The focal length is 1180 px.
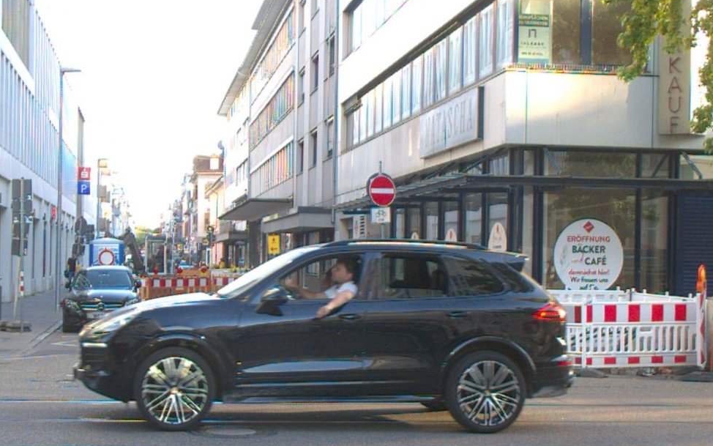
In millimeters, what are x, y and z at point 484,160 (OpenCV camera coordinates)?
(2495, -1167, 23598)

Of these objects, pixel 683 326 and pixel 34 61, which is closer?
pixel 683 326

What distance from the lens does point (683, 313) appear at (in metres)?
18.5

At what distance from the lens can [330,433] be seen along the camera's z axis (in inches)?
416

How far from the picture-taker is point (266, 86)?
68932mm

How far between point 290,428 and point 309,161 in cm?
3941

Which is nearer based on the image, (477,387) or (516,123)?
(477,387)

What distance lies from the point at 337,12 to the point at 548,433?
1296 inches

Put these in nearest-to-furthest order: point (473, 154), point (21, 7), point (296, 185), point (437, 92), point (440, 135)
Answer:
1. point (473, 154)
2. point (440, 135)
3. point (437, 92)
4. point (21, 7)
5. point (296, 185)

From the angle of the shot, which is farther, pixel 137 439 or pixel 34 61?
pixel 34 61

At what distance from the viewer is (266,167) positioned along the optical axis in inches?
2731

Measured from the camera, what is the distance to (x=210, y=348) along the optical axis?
35.0 ft

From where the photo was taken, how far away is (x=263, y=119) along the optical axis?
7016 centimetres

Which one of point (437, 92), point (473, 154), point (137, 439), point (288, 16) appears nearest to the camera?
point (137, 439)

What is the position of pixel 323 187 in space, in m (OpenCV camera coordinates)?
(-1.30, -1.29, 45.93)

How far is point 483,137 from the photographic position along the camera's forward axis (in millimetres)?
24374

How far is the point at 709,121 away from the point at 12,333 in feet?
46.0

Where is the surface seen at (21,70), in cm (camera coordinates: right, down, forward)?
(-1178, -513, 4095)

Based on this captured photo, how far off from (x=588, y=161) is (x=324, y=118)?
20.1 m

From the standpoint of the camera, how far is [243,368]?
10721mm

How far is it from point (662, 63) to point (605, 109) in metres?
1.40

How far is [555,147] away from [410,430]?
526 inches

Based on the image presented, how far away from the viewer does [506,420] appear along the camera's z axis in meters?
11.1
